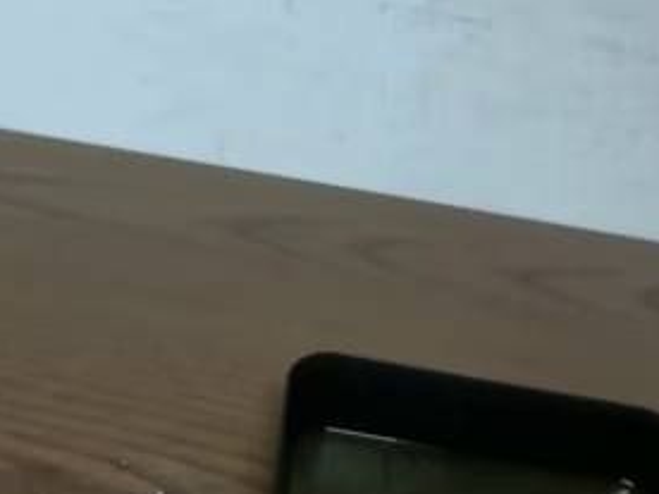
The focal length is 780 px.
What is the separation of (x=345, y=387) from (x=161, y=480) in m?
0.091

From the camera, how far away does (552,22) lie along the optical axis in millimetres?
556

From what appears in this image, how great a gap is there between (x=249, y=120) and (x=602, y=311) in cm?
28.4

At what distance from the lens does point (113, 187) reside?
54.6cm

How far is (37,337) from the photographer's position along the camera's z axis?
1.244ft

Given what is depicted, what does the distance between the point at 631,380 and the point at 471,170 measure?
21.5 cm

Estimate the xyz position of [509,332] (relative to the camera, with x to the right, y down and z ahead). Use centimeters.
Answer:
(10.6, 5.2, 47.2)

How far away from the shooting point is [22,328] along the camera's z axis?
385mm

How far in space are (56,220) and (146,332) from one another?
13.4 centimetres

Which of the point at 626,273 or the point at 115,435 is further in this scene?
the point at 626,273

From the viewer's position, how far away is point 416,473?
345 millimetres

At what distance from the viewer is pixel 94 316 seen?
0.405 m

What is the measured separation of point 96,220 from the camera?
1.637 ft

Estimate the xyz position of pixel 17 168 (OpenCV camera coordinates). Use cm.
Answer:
(-22.5, -5.6, 54.4)

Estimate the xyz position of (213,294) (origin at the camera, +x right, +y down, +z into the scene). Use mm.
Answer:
(-68, 28, 447)

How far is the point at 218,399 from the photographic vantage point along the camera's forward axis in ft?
1.201

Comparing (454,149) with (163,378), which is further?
(454,149)

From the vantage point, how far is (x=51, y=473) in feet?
0.998

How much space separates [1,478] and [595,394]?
1.013 ft

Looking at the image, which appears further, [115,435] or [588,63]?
[588,63]

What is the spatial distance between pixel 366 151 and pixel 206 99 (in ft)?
0.416

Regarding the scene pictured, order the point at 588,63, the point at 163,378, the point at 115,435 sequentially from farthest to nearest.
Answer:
the point at 588,63 > the point at 163,378 > the point at 115,435

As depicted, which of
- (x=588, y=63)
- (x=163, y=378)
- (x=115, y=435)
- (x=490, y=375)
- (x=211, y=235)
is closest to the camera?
(x=115, y=435)
